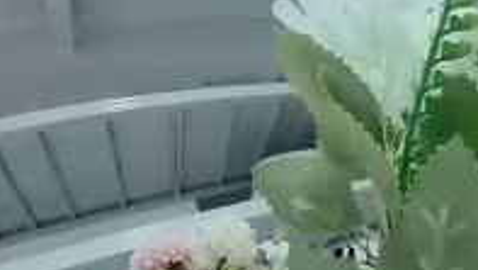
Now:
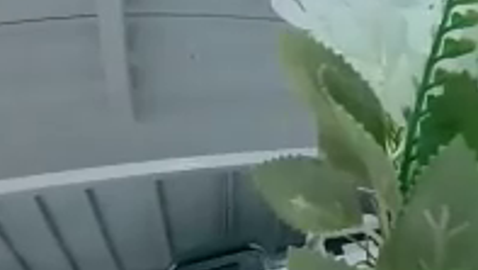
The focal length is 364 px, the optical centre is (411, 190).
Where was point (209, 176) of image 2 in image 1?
[160, 113]
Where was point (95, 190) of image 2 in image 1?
[47, 133]
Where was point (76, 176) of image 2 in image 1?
[28, 119]
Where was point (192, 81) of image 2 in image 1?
[137, 8]
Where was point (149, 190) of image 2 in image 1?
[100, 130]
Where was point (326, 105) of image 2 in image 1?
moved
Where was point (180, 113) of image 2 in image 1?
[125, 41]
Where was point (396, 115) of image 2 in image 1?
moved
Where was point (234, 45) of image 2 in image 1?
out of view
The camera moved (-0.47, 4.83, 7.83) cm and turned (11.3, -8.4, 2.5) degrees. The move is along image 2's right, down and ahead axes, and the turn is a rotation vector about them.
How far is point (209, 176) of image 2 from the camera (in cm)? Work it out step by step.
In image 1: (160, 113)
Lens distortion: too large to triangulate
Estimated depth: about 108.0 cm
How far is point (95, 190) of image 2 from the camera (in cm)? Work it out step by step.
In image 1: (47, 133)
Lens distortion: too large to triangulate
Estimated depth: about 88.0 cm
